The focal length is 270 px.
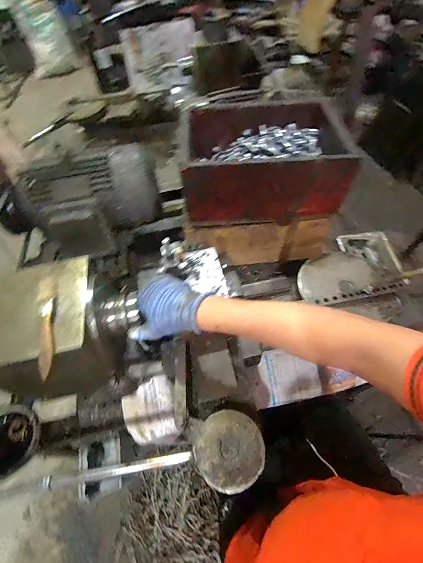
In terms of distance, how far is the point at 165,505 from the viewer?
40.39 inches

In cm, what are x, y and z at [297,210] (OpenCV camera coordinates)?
(19.2, -15.9, 60.7)

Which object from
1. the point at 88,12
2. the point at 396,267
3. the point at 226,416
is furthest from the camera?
the point at 88,12

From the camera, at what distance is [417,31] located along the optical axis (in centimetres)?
175.6

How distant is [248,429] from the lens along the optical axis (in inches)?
15.87

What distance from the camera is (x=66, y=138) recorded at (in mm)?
1285

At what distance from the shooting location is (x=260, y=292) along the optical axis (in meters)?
0.607

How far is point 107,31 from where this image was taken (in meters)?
2.039

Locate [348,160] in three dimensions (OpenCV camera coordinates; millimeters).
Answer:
(253, -223, 502)

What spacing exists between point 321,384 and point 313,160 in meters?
0.460

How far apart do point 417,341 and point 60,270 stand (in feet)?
1.583

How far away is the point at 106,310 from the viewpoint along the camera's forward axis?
43.9 cm

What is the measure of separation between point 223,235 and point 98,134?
89.9cm

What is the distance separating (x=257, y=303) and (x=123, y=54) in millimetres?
2668

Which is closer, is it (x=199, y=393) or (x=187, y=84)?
(x=199, y=393)

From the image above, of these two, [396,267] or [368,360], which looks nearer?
[368,360]

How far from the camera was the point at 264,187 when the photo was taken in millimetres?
556

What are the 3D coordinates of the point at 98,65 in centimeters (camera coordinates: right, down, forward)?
(-91.1, -173.7, 218.6)

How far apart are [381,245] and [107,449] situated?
2.793ft

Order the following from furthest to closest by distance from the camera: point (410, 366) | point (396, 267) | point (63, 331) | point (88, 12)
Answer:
point (88, 12)
point (396, 267)
point (63, 331)
point (410, 366)

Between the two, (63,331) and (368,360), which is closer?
(368,360)

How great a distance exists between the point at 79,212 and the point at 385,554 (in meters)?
0.664

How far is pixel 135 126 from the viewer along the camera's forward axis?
1144mm
